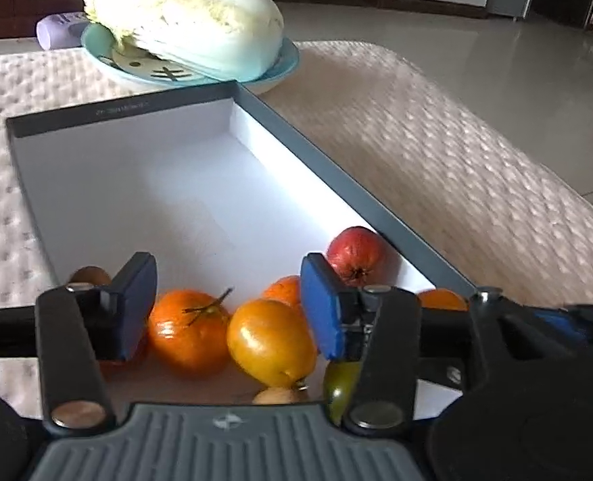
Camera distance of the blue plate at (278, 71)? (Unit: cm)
44.2
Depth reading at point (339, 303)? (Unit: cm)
11.5
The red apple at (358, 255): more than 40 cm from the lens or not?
No
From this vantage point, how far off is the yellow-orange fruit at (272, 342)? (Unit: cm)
19.4
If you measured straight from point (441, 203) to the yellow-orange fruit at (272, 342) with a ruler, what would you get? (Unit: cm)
22.4
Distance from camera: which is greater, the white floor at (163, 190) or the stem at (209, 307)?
white floor
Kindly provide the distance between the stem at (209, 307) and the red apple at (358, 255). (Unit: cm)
9.0
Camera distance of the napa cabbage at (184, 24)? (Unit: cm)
39.7
